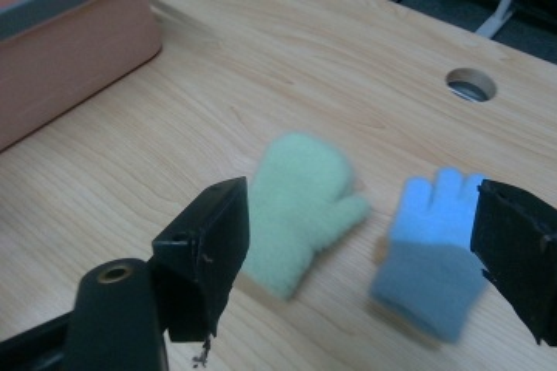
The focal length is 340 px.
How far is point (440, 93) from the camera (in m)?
0.32
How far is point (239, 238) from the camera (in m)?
0.09
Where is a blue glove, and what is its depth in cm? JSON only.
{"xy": [433, 248], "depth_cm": 22.0}
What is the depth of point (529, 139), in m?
0.29
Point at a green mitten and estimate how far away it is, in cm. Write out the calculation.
Pixel: (300, 209)
Edge pixels: (254, 177), (328, 246)
Size in pixels = sqrt((328 - 254)^2 + (246 - 177)^2) = 101 px
True size: about 7.1 cm
Depth = focal length * true size / size in pixels = 340 * 7.1 / 101 = 23.9 cm
